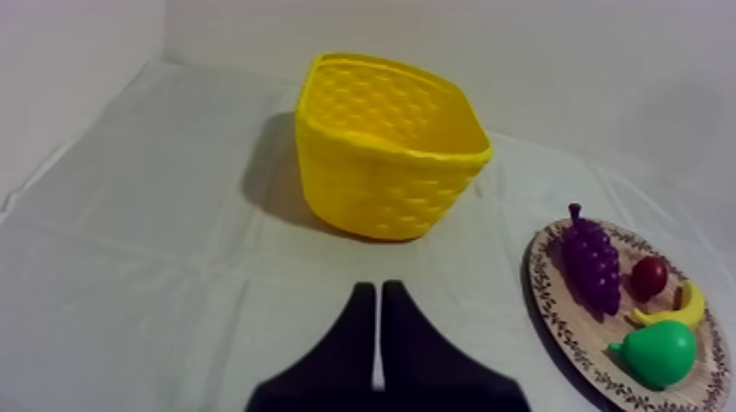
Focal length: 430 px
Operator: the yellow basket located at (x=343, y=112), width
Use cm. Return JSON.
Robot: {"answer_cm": 17}
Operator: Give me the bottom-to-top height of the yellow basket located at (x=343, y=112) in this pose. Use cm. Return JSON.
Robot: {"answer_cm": 11}
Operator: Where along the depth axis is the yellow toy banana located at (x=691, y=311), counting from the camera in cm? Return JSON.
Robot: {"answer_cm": 39}
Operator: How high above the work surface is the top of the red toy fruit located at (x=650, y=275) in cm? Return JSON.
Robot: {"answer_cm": 5}
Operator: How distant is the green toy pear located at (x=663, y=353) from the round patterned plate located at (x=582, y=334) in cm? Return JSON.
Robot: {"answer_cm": 9}
